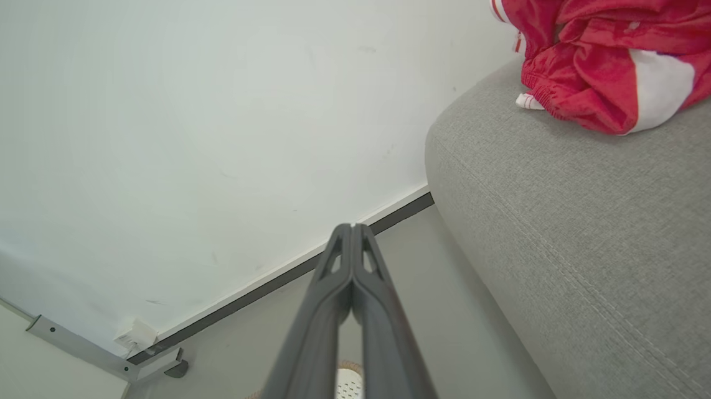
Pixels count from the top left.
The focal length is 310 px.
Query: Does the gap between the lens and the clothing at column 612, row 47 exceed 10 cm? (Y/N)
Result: Y
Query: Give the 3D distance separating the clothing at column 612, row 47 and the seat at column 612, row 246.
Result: 15.7 cm
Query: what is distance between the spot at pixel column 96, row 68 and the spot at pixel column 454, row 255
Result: 82.9 cm
